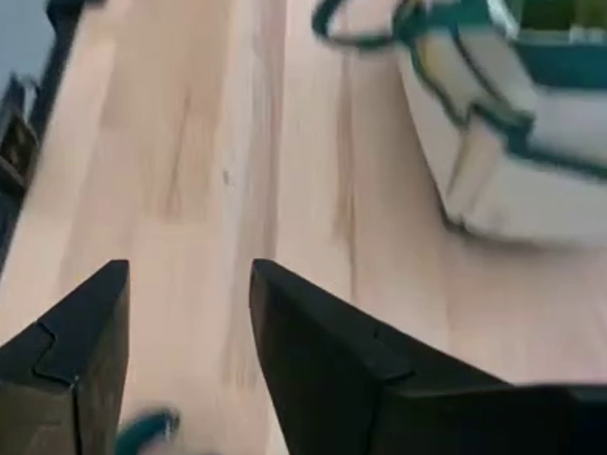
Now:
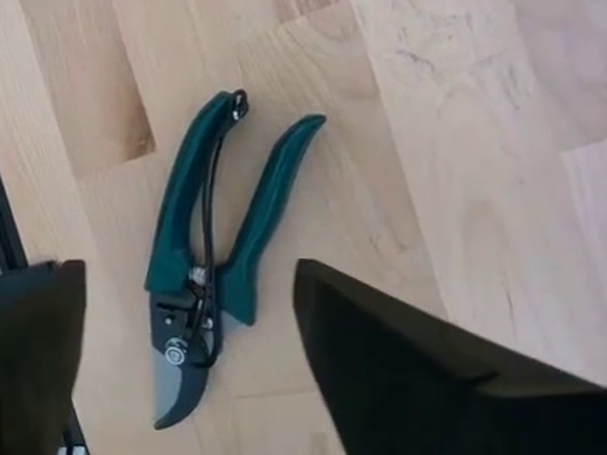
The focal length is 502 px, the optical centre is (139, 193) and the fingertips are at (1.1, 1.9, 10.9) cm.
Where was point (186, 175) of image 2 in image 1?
[122, 447]
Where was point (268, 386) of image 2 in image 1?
out of view
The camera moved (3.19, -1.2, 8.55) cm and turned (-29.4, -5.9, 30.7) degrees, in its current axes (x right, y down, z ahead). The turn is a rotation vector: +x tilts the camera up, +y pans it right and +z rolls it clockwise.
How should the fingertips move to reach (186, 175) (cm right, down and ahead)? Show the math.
Same point in image 1: (122, 447)
Lens distortion: small
Without the rotation = (122, 447) rotated by (29.4, 5.9, -30.7) degrees = (227, 146)
Disparity in x = 227 - 186 = 41 px
Pixels from centre = 227 - 139 = 88 px
Depth = (focal length * move right - pixels from centre * move ahead) / disparity = (502 * 3.19 - 88 * 8.55) / 41 = (1601.38 - 752.4) / 41 = 848.98 / 41 = 20.7 cm
Right of the camera = (x - centre x) * depth / focal length = (186 - 139) * 20.7 / 502 = 1.9 cm
Down from the camera = (y - centre y) * depth / focal length = (175 - 193) * 20.7 / 502 = -0.7 cm
From the fingertips = (right, down, depth) - fingertips = (1.9, -0.7, 20.7) - (1.1, 1.9, 10.9) = (0.8, -2.6, 9.8) cm
Would closing now pinch that exact spot? no
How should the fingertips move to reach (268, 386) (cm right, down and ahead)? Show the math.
Same point in image 1: out of view, so can't triangulate
Estimated depth ≈ 22.1 cm
Right of the camera = (x - centre x) * depth / focal length = (268 - 139) * 22.1 / 502 = 5.7 cm
Down from the camera = (y - centre y) * depth / focal length = (386 - 193) * 22.1 / 502 = 8.5 cm
From the fingertips = (right, down, depth) - fingertips = (5.7, 8.5, 22.1) - (1.1, 1.9, 10.9) = (4.6, 6.6, 11.2) cm
Would closing now pinch that exact spot? no
